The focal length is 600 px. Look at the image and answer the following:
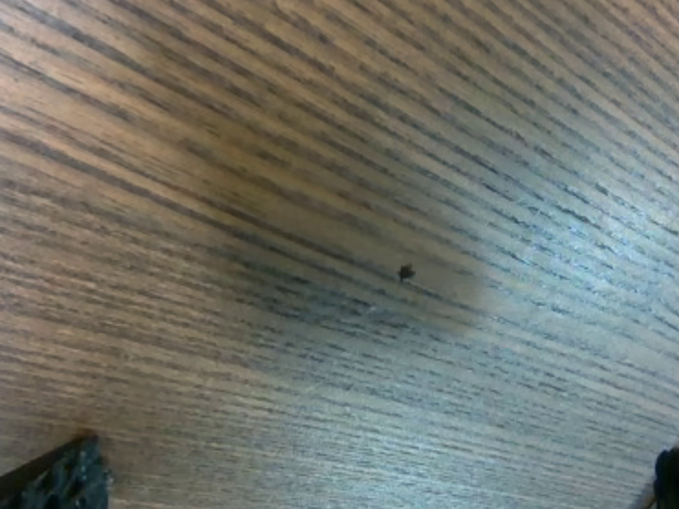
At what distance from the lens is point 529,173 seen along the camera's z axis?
0.10 metres

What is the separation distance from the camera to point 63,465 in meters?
0.09

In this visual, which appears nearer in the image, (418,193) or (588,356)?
(418,193)

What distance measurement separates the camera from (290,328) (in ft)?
0.33

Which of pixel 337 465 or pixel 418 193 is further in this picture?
pixel 337 465

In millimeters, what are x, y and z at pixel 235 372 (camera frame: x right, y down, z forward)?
(-17, 20, 101)

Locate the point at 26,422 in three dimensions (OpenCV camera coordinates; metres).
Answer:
(-0.048, 0.026, 0.095)

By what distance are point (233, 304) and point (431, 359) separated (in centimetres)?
3.9

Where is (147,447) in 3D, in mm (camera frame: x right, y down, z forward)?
(-32, 33, 103)

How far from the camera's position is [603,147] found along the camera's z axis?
0.329 ft

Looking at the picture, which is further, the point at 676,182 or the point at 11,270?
the point at 676,182

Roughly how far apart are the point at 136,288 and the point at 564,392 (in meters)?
0.09

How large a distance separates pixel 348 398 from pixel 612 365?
60mm

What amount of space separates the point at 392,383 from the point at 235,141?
0.175 feet

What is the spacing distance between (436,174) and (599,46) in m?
0.03

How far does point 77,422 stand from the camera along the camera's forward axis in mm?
97

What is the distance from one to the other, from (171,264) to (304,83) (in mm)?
33

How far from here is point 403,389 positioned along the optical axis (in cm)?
11.2

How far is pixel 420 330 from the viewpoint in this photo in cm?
10.7

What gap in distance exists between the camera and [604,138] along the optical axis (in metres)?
0.10

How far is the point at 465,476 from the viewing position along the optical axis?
12.8cm
